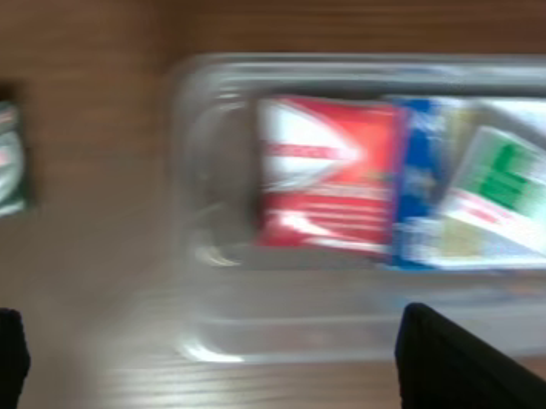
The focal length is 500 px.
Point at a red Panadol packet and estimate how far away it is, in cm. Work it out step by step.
Pixel: (329, 137)
Opposite edges: (321, 246), (332, 100)
Span in the image = √((332 − 321)² + (246 − 100)²) = 146 px
Actual span ≈ 8.0 cm
Depth = focal length × actual span / span in the image = 500 × 8.0 / 146 = 27.4 cm
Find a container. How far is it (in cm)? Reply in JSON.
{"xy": [279, 305], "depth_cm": 31.6}
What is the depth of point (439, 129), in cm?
28.1
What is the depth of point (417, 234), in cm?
27.5
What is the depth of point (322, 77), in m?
0.311
